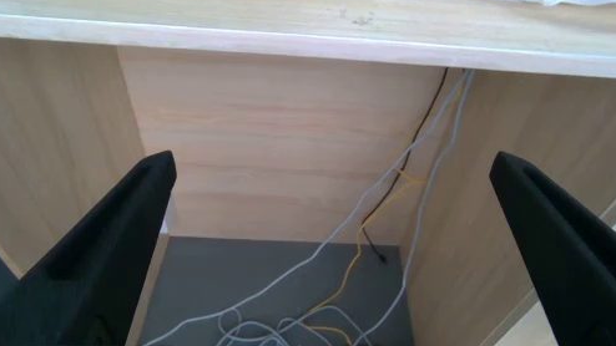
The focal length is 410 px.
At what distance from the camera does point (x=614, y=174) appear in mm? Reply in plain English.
Maybe 484 mm.
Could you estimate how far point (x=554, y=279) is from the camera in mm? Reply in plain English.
Around 99 mm.
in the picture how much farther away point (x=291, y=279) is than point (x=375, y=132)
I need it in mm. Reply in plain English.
Roughly 203 mm.
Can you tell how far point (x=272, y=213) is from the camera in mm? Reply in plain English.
I'd say 1211 mm.
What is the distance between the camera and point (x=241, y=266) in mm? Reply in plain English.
I'd say 1210 mm.
